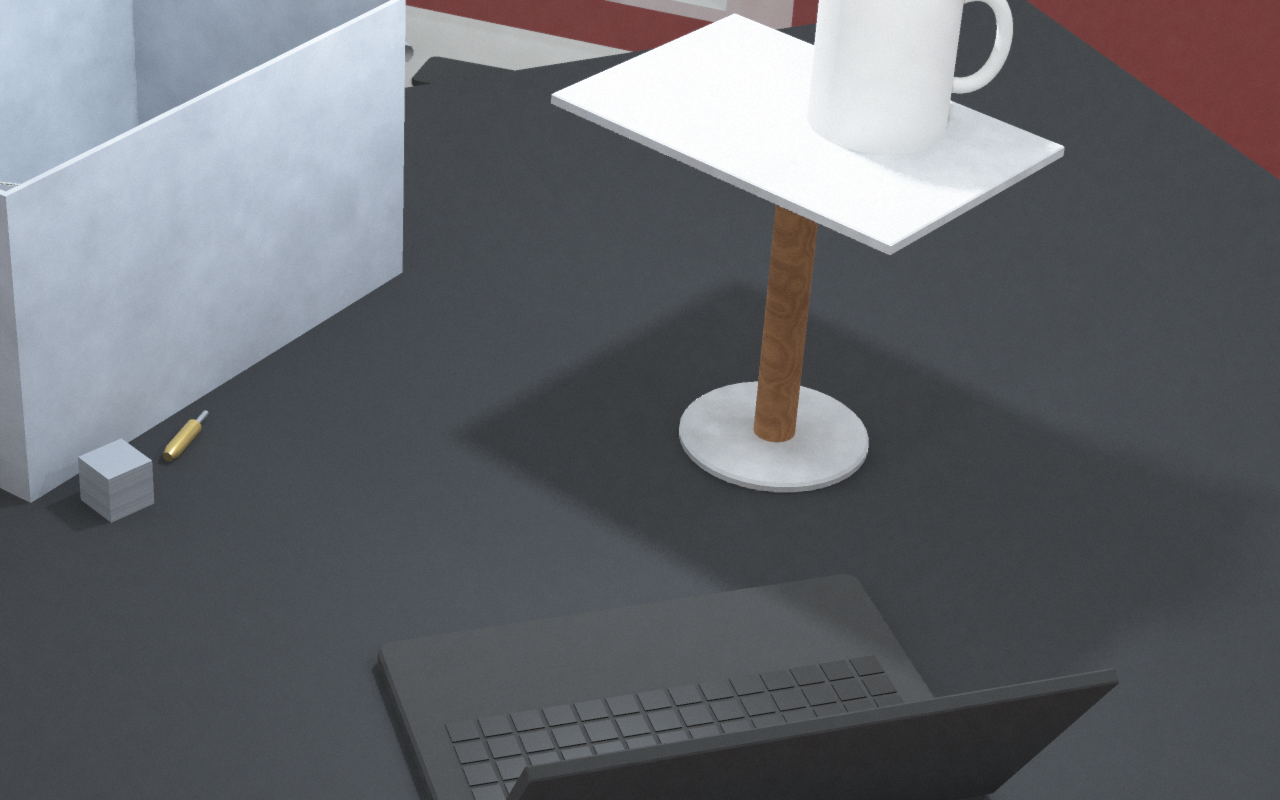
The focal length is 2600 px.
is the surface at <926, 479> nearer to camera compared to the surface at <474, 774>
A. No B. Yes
A.
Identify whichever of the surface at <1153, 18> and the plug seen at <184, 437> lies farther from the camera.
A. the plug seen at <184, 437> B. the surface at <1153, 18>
B.
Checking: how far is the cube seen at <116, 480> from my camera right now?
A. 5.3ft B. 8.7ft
A.
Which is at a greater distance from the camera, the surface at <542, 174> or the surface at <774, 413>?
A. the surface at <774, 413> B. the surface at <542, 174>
B.
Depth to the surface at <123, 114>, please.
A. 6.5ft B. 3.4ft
A.
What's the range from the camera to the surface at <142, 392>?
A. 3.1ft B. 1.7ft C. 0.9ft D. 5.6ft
D.
